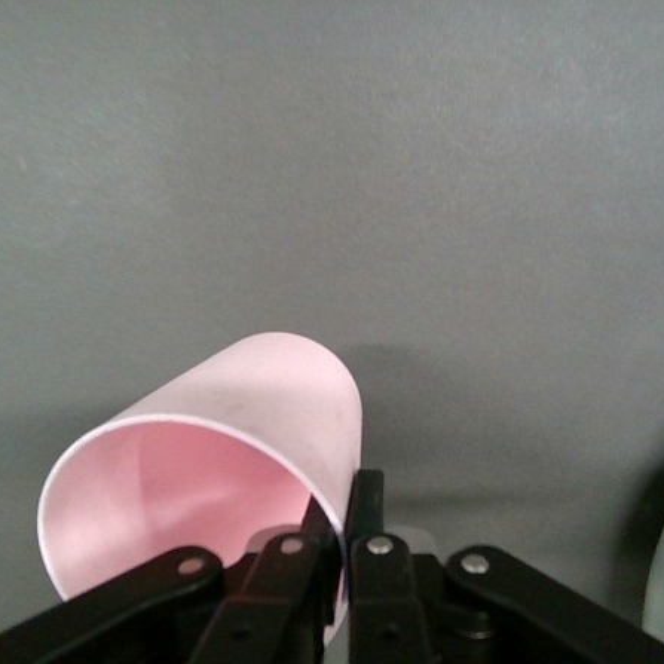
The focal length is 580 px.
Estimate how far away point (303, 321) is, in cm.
24.9
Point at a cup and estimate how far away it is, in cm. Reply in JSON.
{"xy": [216, 464], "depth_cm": 21.9}
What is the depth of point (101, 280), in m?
0.247
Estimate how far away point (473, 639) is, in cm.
10.6
